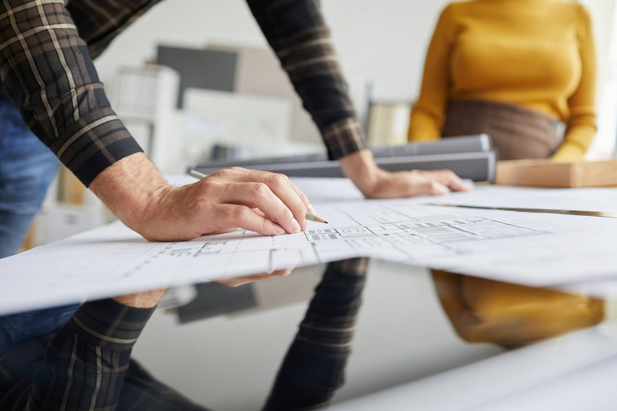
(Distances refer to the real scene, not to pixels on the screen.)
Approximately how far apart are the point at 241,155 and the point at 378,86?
1503 millimetres

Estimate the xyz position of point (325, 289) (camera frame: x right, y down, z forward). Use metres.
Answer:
(0.01, 0.04, 0.22)

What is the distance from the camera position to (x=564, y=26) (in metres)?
1.33

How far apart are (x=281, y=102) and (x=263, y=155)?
0.45m

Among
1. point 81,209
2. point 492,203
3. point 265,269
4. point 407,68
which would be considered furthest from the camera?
point 407,68

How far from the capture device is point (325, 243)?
1.12 ft

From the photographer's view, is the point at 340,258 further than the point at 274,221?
No

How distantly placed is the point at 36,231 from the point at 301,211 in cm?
328

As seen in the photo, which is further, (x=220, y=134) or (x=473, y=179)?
(x=220, y=134)

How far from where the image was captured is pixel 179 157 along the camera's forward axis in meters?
3.45

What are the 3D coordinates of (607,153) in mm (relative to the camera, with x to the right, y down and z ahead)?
(2064, -362, 2932)

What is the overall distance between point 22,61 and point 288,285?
38 centimetres

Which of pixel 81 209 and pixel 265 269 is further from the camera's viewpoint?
pixel 81 209

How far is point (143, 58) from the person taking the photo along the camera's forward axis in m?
3.92

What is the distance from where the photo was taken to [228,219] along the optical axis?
38 cm

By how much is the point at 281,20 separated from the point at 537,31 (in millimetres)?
1031

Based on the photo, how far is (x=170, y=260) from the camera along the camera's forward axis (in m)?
0.30

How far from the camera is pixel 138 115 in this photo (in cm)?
302

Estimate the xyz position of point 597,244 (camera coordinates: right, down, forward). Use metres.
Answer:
(0.19, 0.03, 0.27)

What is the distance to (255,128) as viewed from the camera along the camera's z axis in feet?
11.5

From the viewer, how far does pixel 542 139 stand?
125 centimetres

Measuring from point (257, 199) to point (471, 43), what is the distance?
1217mm

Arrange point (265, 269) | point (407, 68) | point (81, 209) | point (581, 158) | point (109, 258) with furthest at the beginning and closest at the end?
point (407, 68) → point (81, 209) → point (581, 158) → point (109, 258) → point (265, 269)
